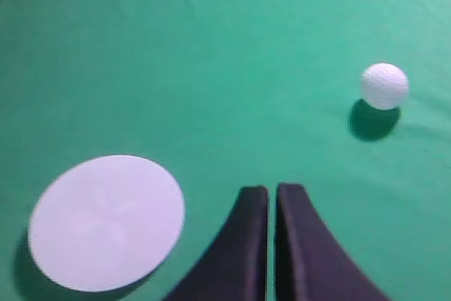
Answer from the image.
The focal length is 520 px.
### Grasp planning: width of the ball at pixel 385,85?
It measures about 0.038 metres.

